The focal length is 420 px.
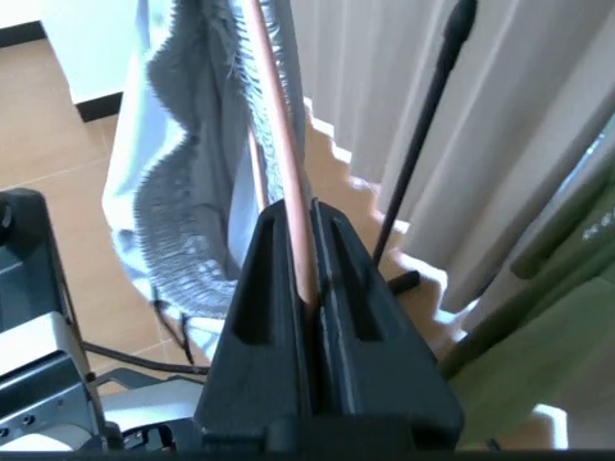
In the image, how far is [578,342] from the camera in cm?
35.1

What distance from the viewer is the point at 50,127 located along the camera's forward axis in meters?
1.621

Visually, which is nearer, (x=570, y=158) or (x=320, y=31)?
(x=570, y=158)

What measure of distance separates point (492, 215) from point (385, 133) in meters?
0.404

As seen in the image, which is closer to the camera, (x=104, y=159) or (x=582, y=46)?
(x=582, y=46)

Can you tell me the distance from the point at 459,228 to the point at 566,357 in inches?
25.36

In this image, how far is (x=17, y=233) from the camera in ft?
1.574

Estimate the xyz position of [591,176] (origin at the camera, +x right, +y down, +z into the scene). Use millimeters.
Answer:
(427, -82, 667)

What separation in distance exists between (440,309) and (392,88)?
59.0 cm

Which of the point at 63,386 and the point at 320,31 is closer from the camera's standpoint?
the point at 63,386

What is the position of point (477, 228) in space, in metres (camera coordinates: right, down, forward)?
(0.375, -0.004, 0.966)

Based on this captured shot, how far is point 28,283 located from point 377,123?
0.933m

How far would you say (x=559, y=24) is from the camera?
23.14 inches

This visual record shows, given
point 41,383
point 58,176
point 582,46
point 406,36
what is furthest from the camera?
point 58,176

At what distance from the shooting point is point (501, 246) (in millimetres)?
923

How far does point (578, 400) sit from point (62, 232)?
4.942 ft

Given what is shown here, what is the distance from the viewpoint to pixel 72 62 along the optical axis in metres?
1.507

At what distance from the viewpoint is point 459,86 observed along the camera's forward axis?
33.48 inches

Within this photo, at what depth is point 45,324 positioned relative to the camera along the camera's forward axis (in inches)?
16.62

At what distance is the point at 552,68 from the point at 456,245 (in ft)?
1.609

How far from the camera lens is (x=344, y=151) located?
1354 mm

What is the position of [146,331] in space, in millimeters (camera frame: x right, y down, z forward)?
(-449, 281, 1126)

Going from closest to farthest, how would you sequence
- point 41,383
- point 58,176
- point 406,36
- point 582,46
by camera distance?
point 41,383 → point 582,46 → point 406,36 → point 58,176
